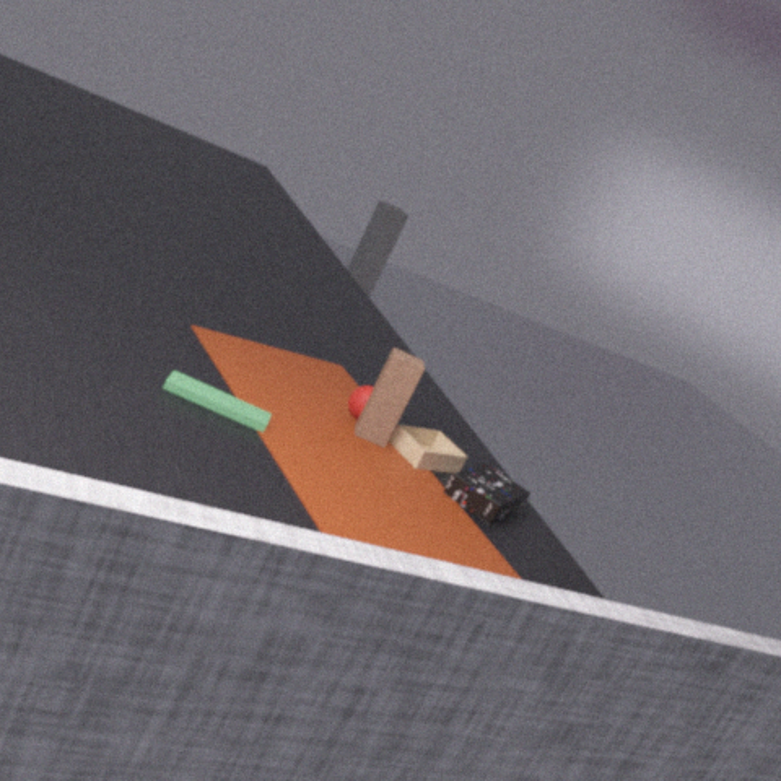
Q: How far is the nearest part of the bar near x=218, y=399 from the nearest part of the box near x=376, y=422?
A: 11 cm
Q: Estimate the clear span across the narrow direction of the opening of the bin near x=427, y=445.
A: 5 cm
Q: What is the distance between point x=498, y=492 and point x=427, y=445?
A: 13 cm
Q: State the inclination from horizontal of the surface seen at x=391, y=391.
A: 90°
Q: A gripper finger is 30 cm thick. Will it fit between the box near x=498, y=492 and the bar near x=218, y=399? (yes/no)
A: no
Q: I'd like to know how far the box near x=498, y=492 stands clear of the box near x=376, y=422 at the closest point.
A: 9 cm
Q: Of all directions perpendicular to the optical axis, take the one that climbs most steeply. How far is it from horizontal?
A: 73°
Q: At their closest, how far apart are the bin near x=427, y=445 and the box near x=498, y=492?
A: 2 cm
